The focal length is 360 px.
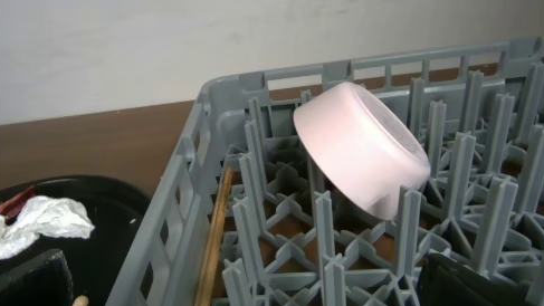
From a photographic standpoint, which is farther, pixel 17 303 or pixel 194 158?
pixel 194 158

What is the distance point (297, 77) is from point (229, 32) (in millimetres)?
215

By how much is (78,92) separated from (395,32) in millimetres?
551

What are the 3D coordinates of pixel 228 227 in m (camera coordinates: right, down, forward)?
(-0.041, 0.068, 0.336)

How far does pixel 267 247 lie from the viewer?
0.314m

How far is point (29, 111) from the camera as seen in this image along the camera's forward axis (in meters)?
0.645

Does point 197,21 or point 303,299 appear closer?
point 303,299

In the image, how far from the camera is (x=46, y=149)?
54.9 centimetres

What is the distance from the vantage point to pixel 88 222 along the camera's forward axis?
36.7 cm

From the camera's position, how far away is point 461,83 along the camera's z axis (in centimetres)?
41.6

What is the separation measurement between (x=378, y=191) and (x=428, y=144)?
11.3 centimetres

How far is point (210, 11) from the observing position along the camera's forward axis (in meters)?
0.554

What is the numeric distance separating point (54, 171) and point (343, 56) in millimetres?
474

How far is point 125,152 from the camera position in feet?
1.669

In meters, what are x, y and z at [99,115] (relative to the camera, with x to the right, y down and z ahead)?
(-0.313, -0.068, 0.632)

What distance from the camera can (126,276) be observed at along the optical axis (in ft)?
0.614

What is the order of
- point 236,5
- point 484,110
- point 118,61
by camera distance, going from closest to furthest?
point 484,110, point 236,5, point 118,61

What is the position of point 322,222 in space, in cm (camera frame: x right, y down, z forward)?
(3.2, 4.5, 24.1)

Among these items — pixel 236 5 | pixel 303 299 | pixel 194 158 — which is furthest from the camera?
pixel 236 5

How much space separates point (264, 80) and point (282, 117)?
2.07 inches

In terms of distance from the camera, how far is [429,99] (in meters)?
0.423

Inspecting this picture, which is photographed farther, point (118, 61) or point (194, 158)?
point (118, 61)

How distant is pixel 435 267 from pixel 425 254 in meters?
0.211
